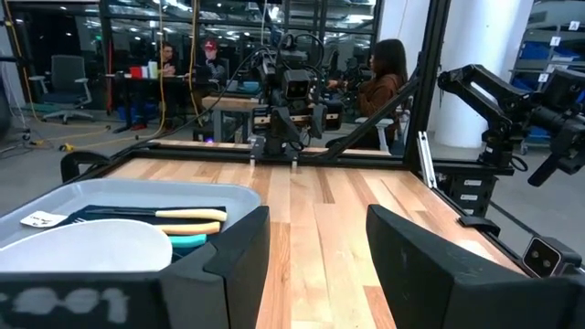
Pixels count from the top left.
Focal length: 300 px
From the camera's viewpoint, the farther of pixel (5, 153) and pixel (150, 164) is pixel (5, 153).
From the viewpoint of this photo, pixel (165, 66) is 3704 millimeters away.
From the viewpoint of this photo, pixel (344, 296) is 338 millimeters away.
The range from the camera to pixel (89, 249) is 294 millimeters.
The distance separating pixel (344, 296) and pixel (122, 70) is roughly 4342 millimeters.
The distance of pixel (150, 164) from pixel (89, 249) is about 449 millimeters.
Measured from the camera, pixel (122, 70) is 3773 millimeters away.
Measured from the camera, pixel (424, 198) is 618 millimeters away.
